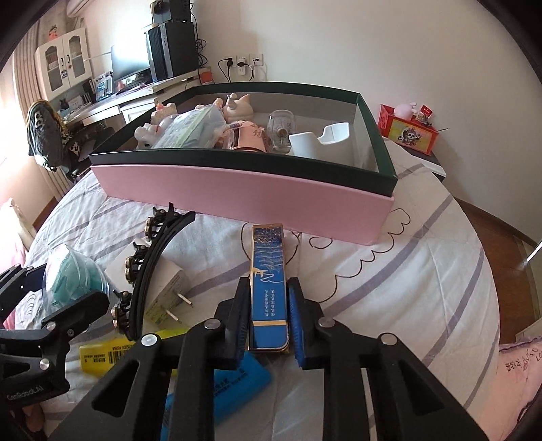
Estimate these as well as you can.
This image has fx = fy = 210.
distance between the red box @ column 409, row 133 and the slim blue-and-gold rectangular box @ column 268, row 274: 117 cm
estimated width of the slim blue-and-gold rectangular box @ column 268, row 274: 2 cm
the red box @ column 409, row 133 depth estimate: 82 cm
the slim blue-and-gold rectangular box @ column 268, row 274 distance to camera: 11 cm
